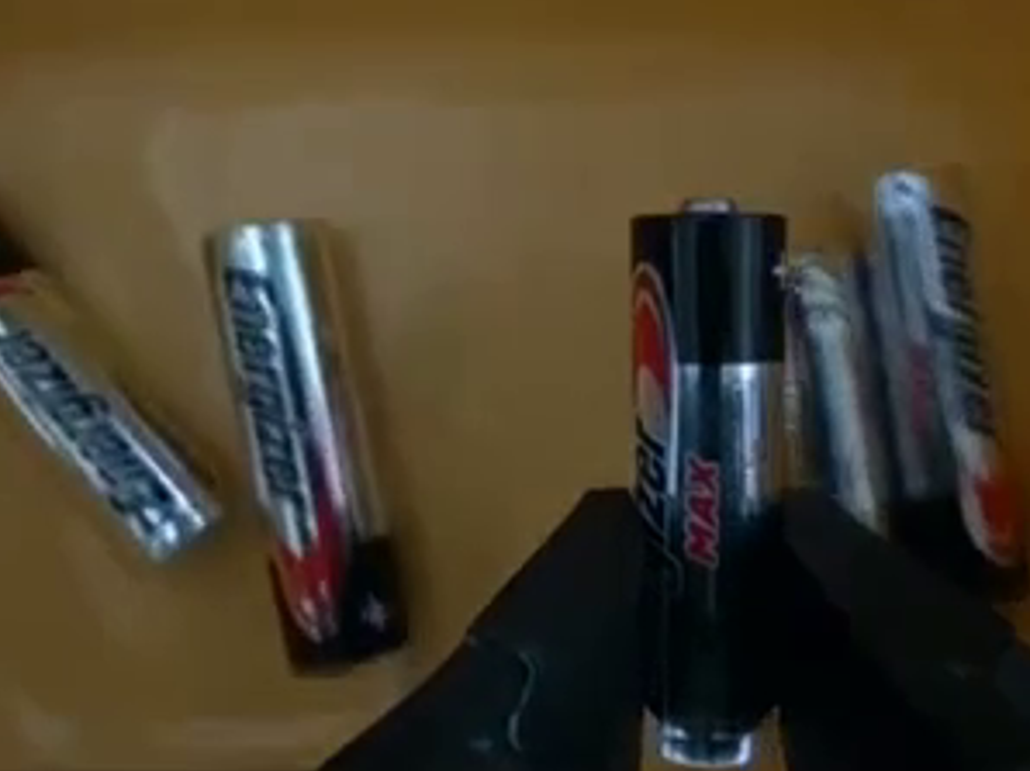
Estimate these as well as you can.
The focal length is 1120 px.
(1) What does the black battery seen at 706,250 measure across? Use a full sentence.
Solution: The breadth of the black battery seen at 706,250 is about 1.2 cm.
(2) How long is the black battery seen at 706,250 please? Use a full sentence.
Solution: Physically, the black battery seen at 706,250 is about 4.6 cm in length.
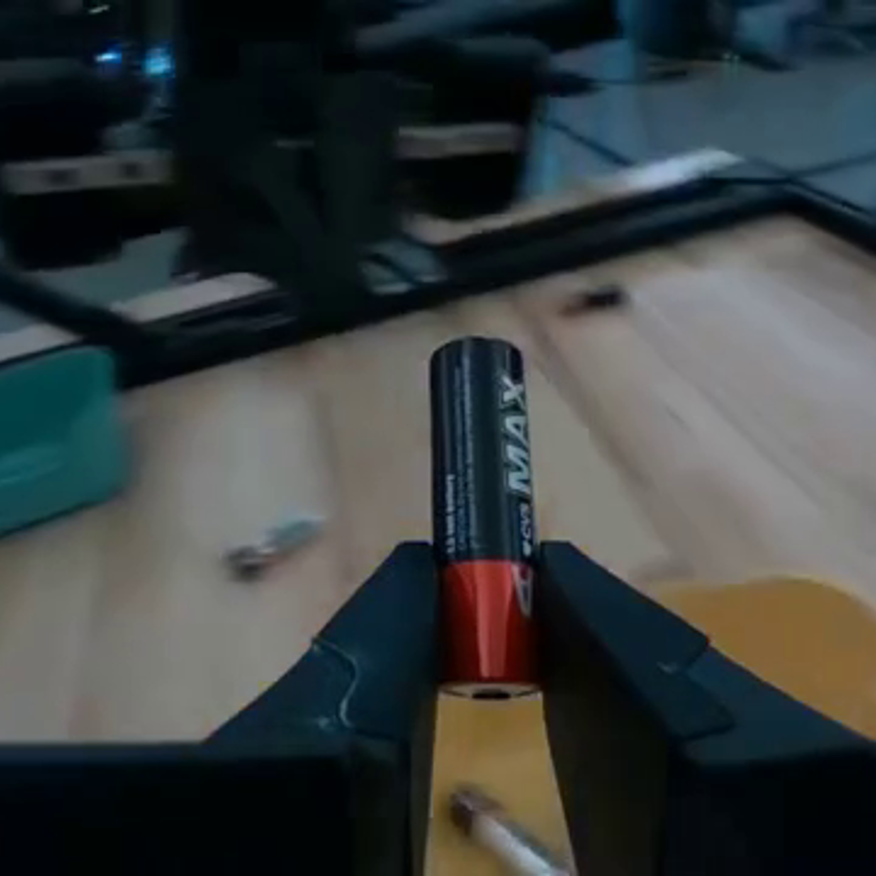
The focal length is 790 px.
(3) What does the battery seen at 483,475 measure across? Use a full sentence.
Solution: The breadth of the battery seen at 483,475 is about 1.3 cm.
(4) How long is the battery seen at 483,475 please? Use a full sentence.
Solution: Physically, the battery seen at 483,475 is about 5.1 cm in length.
